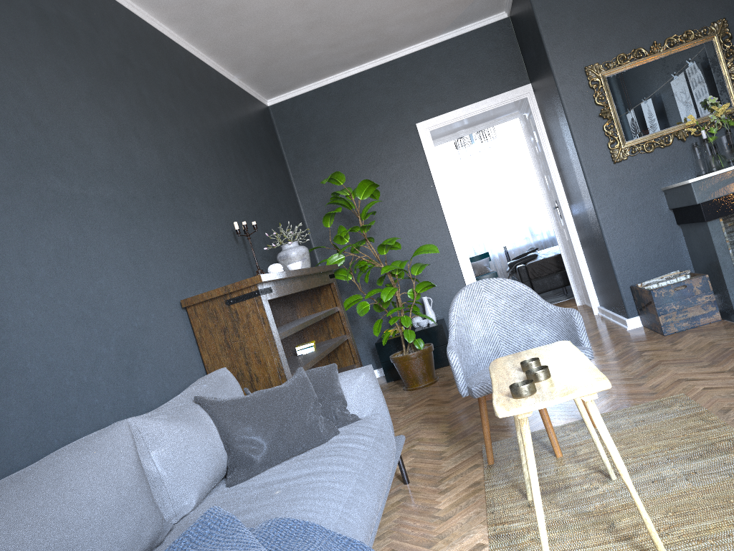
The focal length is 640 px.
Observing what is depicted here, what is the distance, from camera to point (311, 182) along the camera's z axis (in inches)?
253

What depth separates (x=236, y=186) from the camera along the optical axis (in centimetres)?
474

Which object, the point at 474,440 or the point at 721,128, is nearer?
the point at 474,440

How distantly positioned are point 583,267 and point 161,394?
14.4 feet

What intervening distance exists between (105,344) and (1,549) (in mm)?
1288

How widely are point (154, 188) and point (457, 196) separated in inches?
306

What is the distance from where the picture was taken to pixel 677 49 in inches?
186

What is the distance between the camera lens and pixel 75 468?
1710 mm

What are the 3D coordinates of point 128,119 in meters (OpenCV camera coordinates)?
(-1.26, -0.88, 3.36)

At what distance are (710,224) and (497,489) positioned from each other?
275cm

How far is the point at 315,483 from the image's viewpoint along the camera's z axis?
81.3 inches

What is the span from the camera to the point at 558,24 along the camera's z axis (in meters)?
4.88

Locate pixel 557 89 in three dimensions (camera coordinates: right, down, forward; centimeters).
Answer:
(148, -152, 493)

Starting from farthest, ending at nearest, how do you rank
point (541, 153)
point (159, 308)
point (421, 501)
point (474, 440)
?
point (541, 153)
point (474, 440)
point (159, 308)
point (421, 501)

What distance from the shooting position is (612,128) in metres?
4.84

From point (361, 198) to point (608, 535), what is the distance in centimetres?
365

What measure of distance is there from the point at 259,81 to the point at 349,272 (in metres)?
1.96

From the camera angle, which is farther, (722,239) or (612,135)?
(612,135)

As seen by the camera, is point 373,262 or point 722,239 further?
point 373,262

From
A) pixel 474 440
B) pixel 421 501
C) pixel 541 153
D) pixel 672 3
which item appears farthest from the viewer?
pixel 541 153

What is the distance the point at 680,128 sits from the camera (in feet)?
15.6

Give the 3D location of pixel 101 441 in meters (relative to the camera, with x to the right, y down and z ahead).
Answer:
(-0.79, 0.46, 1.88)

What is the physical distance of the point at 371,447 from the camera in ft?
8.07
